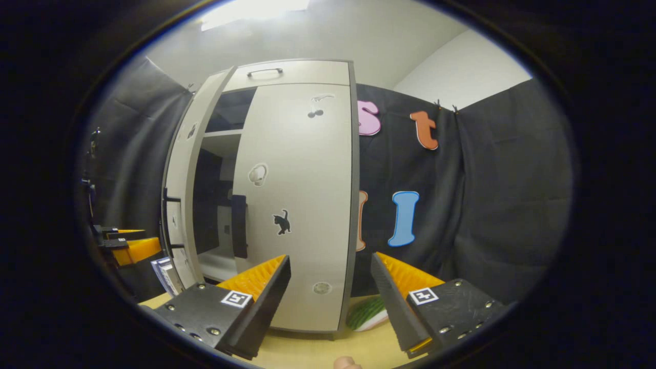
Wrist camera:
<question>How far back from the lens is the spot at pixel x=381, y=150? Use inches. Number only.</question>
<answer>28.6</answer>
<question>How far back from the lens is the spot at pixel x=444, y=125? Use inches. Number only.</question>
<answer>29.6</answer>
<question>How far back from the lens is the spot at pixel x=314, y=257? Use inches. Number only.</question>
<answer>13.1</answer>
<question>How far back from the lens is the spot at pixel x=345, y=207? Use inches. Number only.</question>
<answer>13.5</answer>
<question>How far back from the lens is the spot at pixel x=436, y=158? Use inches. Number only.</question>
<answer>29.4</answer>
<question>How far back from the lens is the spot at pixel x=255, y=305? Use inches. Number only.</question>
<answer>2.5</answer>
